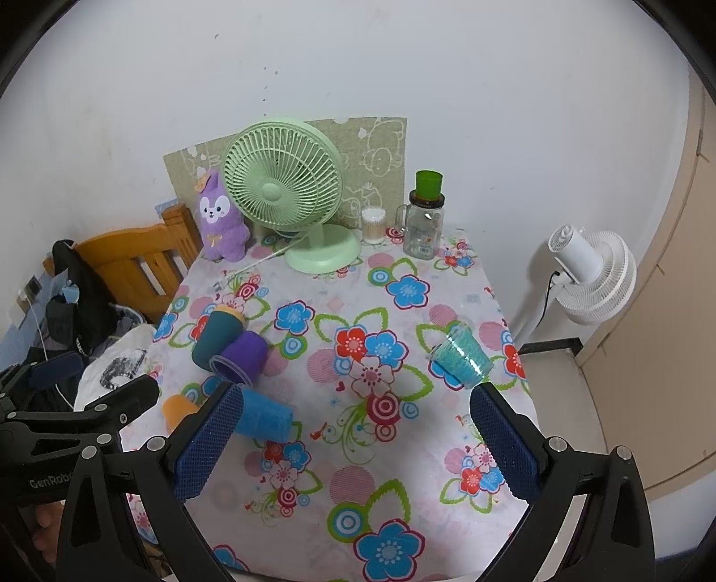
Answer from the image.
Which is nearer in depth, point x=550, y=183 or point x=503, y=116?
=> Point x=503, y=116
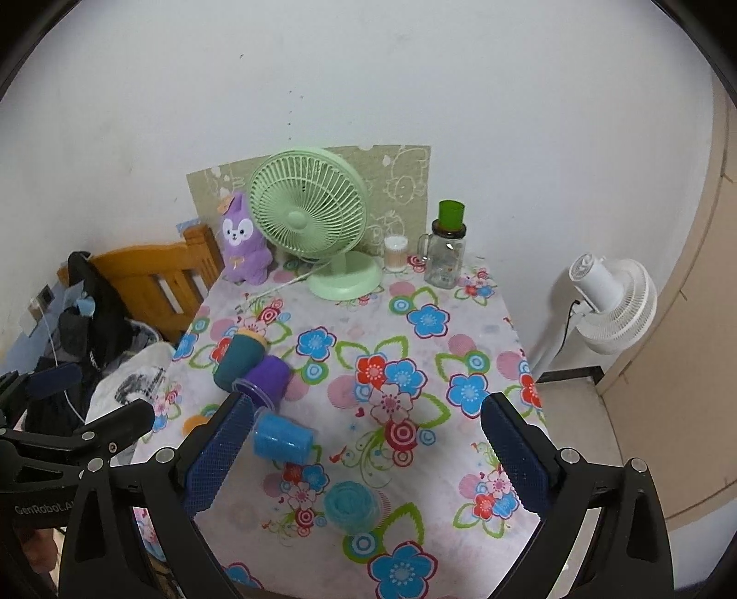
Which is nearer in depth, point x=545, y=462 or point x=456, y=282?
=> Point x=545, y=462
